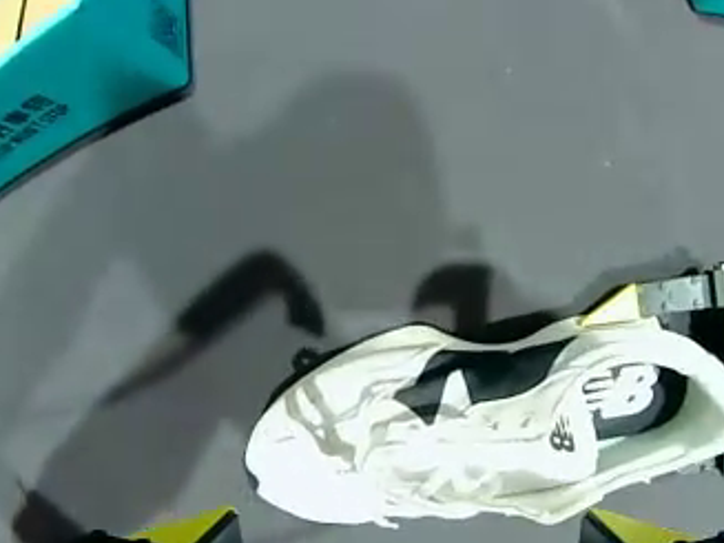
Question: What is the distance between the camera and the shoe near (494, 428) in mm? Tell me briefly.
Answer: From the viewpoint of this photo, the shoe near (494, 428) is 208 mm away.

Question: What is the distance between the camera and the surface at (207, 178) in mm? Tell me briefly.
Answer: From the viewpoint of this photo, the surface at (207, 178) is 325 mm away.

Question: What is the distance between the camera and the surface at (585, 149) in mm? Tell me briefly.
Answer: From the viewpoint of this photo, the surface at (585, 149) is 282 mm away.

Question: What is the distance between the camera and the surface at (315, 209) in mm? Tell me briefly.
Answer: From the viewpoint of this photo, the surface at (315, 209) is 312 mm away.

